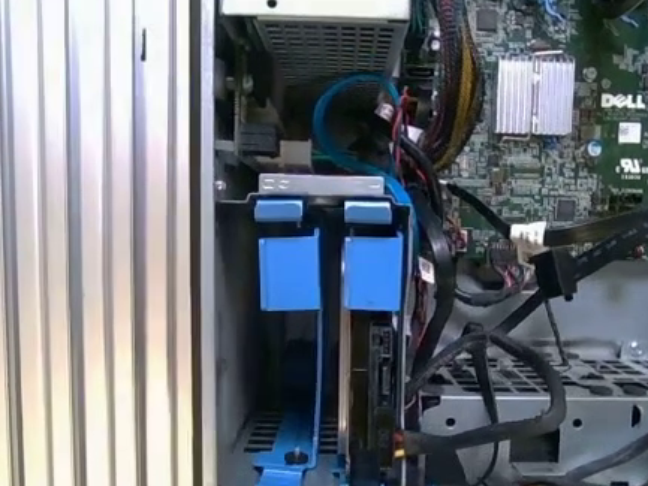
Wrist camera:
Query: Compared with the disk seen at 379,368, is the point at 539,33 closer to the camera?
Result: nope
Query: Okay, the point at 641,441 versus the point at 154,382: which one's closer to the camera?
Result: point at 641,441
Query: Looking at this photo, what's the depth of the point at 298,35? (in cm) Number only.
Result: 21.4
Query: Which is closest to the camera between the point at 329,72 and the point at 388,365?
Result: point at 388,365
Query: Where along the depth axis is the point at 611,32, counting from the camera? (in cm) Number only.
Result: 33.8
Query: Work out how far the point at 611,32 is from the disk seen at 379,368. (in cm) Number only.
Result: 25.2
